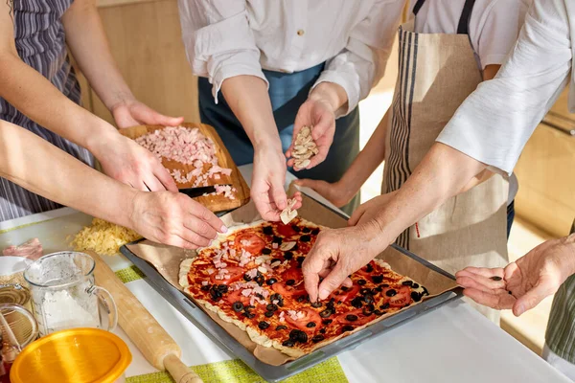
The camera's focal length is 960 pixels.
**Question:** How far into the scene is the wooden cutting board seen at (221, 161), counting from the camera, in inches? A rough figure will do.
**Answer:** 72 in.

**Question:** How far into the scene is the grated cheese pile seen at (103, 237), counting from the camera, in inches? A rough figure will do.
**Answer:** 64 in.

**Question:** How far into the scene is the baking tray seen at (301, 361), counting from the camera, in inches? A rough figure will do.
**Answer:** 53 in.

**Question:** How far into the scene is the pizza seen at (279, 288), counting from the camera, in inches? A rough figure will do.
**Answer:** 60 in.

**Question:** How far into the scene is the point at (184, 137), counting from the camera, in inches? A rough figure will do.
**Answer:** 73 in.

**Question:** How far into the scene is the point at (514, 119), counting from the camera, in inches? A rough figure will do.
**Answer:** 58 in.

